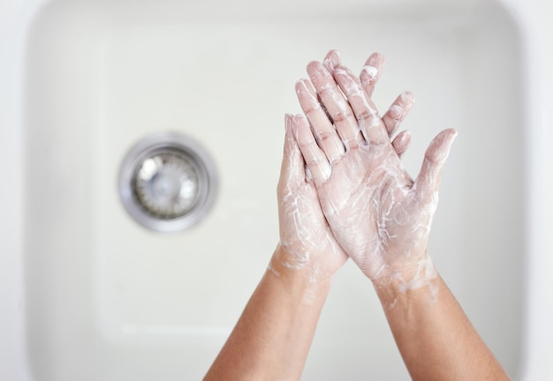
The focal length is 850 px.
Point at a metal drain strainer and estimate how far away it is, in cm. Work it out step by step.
Location: (167, 183)
Opposite edges: (164, 133), (170, 231)
Size in the image = √((170 - 164)² + (231 - 133)²) = 98 px
Real size ≈ 11.0 cm
Distance from the camera = focal length · real size / size in the image = 850 · 11.0 / 98 = 95.4 cm
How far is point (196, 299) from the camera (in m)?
0.952
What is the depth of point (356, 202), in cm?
73.7
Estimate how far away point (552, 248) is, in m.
0.806
